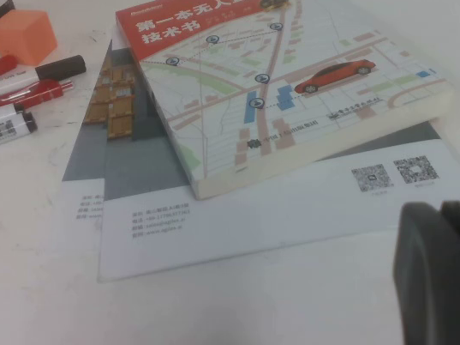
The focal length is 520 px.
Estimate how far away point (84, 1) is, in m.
0.54
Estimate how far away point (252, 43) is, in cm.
39.6
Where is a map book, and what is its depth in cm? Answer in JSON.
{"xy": [278, 80], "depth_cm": 35.5}
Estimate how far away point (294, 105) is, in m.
0.33
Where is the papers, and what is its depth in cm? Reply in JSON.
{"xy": [278, 208], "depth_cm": 29.5}
